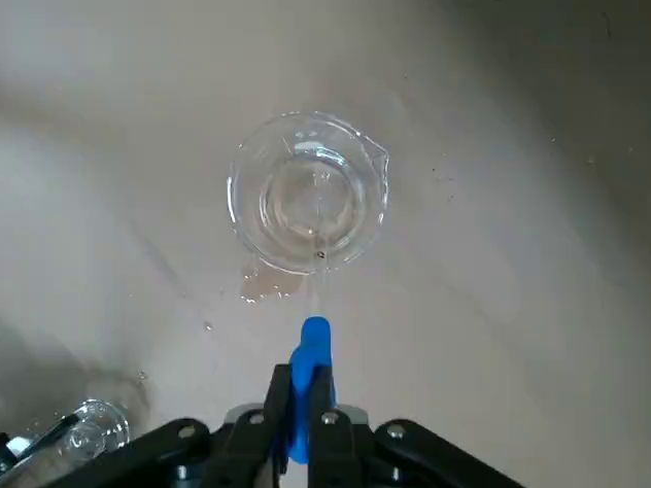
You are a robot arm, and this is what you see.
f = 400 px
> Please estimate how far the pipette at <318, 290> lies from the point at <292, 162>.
11 centimetres.
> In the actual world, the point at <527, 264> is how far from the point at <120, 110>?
38 centimetres.
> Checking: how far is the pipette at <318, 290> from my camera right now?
35 centimetres.
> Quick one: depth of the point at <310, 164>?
34 centimetres.
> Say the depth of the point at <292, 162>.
34 centimetres.
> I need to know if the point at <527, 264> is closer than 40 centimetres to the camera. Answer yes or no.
Yes.
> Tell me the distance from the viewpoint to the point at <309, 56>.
34 centimetres.
